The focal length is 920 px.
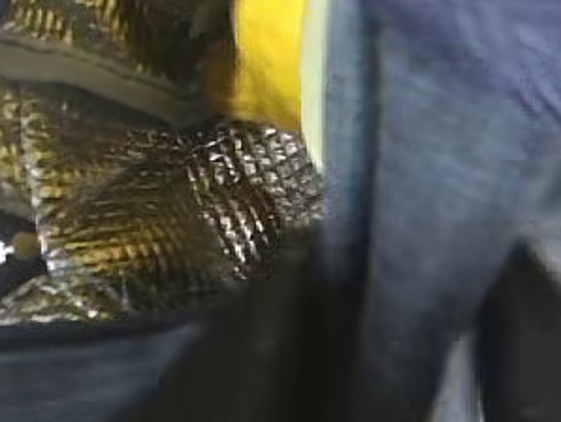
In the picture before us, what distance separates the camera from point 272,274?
0.345ft

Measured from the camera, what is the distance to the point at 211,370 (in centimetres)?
8.7

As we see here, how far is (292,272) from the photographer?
10.8 centimetres

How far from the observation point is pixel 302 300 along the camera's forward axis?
0.106 metres

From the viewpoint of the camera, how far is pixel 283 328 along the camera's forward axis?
9.8 cm
